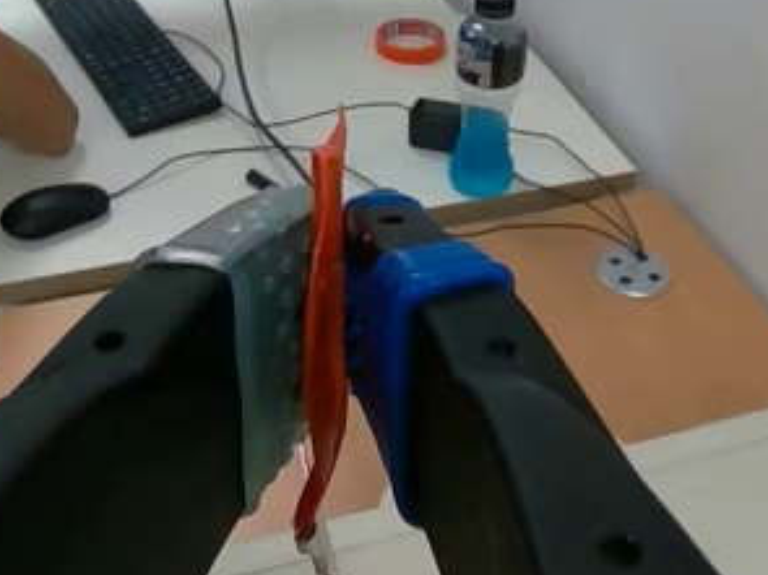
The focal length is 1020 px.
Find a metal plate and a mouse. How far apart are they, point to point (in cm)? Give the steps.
Metal plate: at (636, 277), depth ≈ 100.6 cm
Mouse: at (45, 212), depth ≈ 99.6 cm
Offset in the image plane ≈ 58.3 cm
Depth offset = 100.6 − 99.6 = 1.0 cm
Straight-line distance = √(offset in the image plane² + depth offset²) = √(58.3² + 1.0²) = 58.3 cm
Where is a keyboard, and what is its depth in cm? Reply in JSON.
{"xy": [139, 68], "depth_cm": 124.1}
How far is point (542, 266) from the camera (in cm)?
101.7
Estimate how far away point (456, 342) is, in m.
0.09
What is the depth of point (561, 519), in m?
0.07
